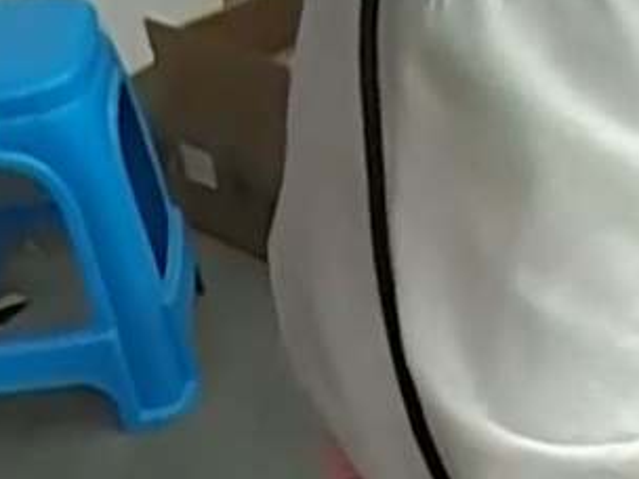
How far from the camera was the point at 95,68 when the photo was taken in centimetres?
166.7

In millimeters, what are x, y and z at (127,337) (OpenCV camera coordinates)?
(-229, 117, 1670)

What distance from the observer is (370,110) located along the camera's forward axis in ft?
1.314

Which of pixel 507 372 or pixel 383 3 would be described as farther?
pixel 383 3

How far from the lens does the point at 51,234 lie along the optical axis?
1.907m

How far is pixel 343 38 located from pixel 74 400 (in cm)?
133.3

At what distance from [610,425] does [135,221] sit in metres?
1.364

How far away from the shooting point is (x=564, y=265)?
1.050 feet

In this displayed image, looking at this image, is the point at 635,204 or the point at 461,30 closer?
the point at 635,204

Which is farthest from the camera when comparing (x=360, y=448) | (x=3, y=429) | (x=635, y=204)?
(x=3, y=429)

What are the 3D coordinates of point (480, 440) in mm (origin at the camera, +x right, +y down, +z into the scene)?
(39, 48, 331)

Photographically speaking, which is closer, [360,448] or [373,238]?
[373,238]

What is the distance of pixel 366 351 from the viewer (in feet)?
1.567

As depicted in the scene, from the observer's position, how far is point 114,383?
1.691m

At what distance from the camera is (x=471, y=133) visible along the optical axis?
34.8 cm

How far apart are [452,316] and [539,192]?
48 millimetres

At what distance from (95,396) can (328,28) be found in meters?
1.298

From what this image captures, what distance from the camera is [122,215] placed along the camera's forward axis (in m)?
1.628

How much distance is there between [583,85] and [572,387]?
0.231ft

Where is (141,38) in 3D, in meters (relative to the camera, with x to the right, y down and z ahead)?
(-0.240, -0.271, 1.930)

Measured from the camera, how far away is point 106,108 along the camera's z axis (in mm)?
1647

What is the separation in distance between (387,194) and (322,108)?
6.7 centimetres

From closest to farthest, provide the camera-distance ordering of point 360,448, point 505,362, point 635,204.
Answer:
point 635,204
point 505,362
point 360,448
